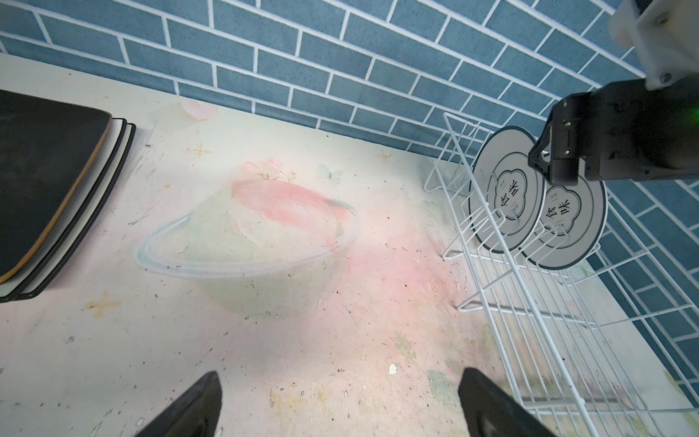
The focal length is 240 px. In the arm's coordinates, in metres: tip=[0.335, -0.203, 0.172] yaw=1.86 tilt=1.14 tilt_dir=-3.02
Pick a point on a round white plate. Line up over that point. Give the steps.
Round white plate: pixel (510, 182)
Where the gripper would land: (274, 415)
Gap right in the picture ≈ 0.301 m
Gap up in the picture ≈ 0.273 m
Picture right, in the arm's axes = (cos(yaw), sin(yaw)) = (cos(1.86), sin(1.86)) = (-0.285, 0.958)
Picture up, in the arm's axes = (-sin(yaw), cos(yaw)) = (-0.958, -0.285)
Move = gap right × picture right + gap up × picture up = 0.301 × (-0.285, 0.958) + 0.273 × (-0.958, -0.285) = (-0.347, 0.211) m
Goal = tip + move = (0.335, -0.203) + (-0.347, 0.211) = (-0.012, 0.008) m
Distance to move = √((-0.347)² + 0.211²) = 0.406 m
Lined up before moving (within 0.02 m)? 0.406 ≥ 0.02, so no
